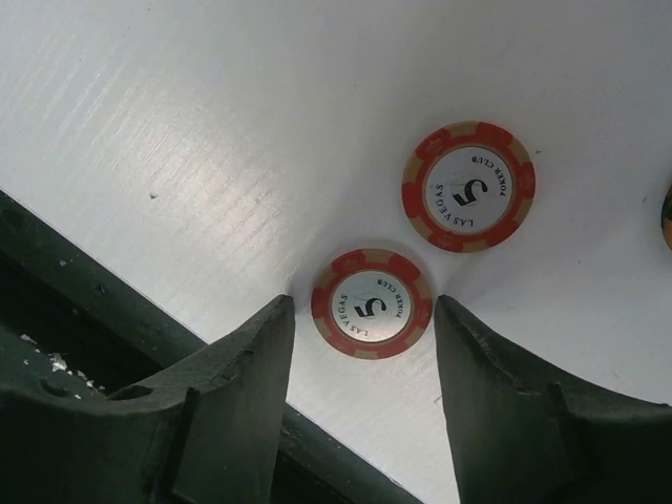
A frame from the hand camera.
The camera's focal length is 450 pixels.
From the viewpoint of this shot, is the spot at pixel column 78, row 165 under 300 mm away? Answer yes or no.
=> yes
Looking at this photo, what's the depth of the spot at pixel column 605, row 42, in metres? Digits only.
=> 0.118
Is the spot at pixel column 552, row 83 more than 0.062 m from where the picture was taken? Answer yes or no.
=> yes
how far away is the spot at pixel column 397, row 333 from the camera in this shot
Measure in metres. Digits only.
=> 0.154
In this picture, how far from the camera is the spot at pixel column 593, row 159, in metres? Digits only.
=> 0.129
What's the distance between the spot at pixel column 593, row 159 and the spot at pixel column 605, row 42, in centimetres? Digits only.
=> 3.2
